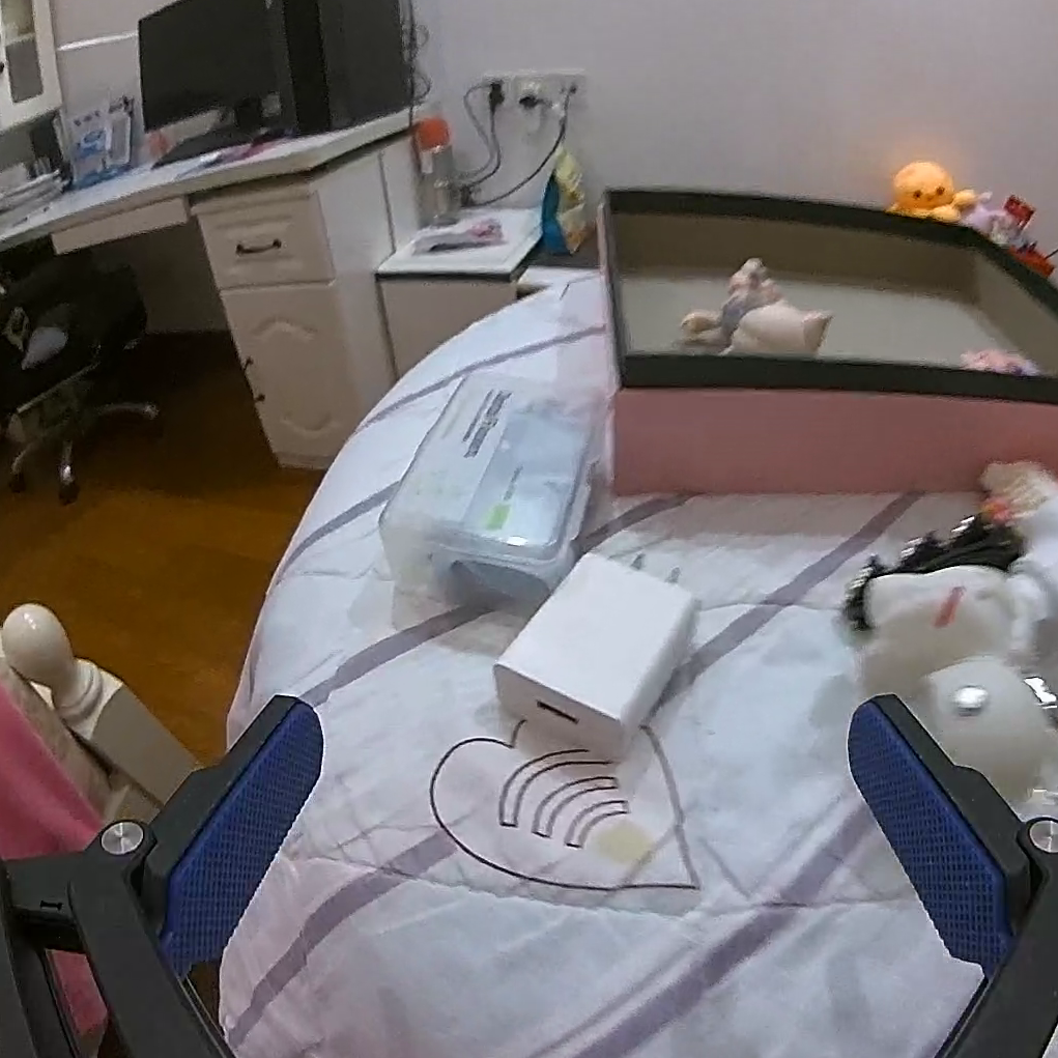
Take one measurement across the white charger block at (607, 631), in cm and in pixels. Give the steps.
Physical size ≈ 5.3 cm
Edge pixels: (546, 731), (644, 572)
Size in the image = √((644 - 546)² + (731 - 572)²) = 187 px
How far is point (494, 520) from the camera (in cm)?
18.8
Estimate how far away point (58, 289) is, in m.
1.19
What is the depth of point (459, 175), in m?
1.36
